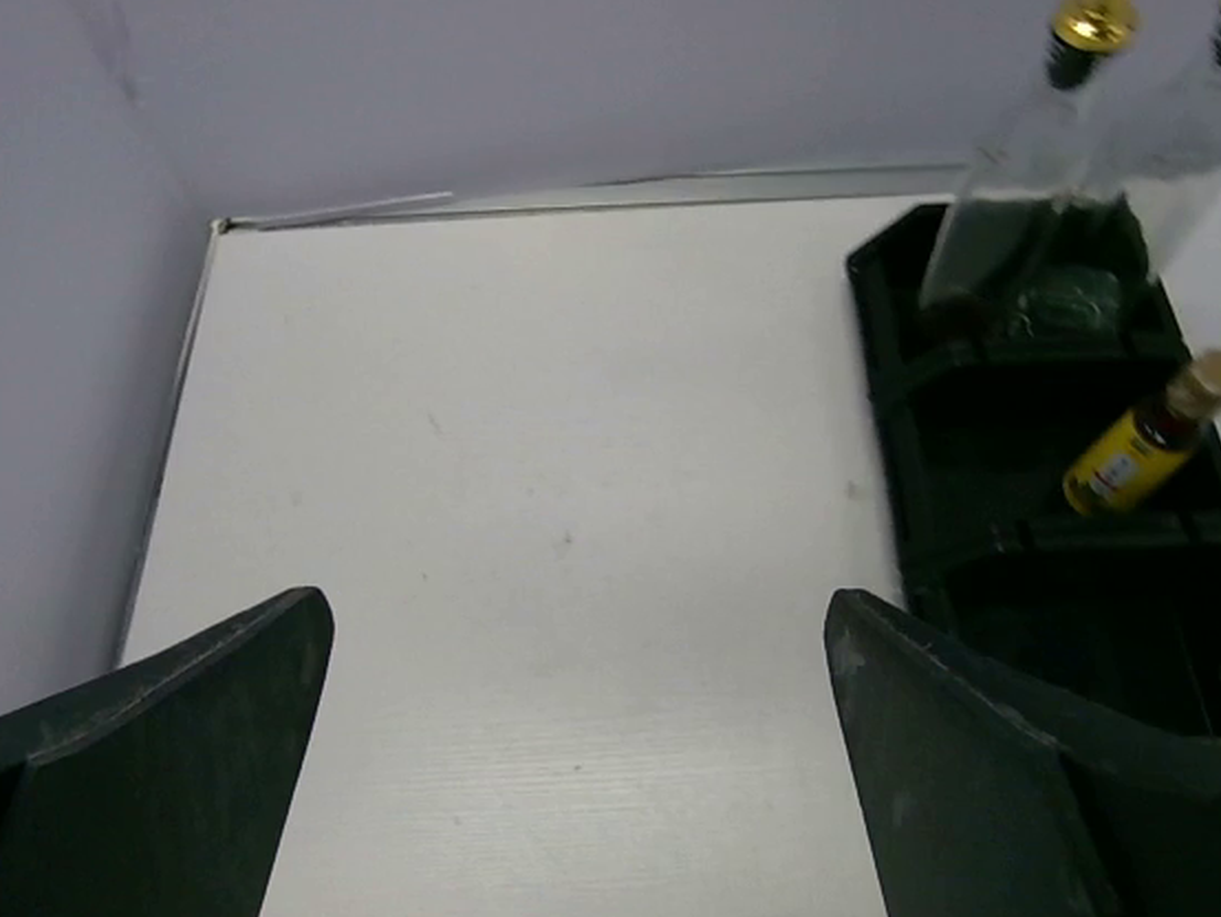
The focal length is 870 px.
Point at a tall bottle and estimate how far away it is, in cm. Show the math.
Position in the image: (1028, 164)
Opposite edges: (998, 123), (1084, 169)
Apparent size = sqrt((1084 - 998)**2 + (169 - 123)**2) = 98 px
Physical size ~ 5.0 cm
Depth = focal length * physical size / apparent size = 870 * 5.0 / 98 = 44.4 cm
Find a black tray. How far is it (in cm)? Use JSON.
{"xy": [1127, 609], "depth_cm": 51.5}
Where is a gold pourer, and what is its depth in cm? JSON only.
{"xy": [1096, 20], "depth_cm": 37.3}
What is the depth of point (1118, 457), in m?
0.485
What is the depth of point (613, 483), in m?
0.582
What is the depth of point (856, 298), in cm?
60.1
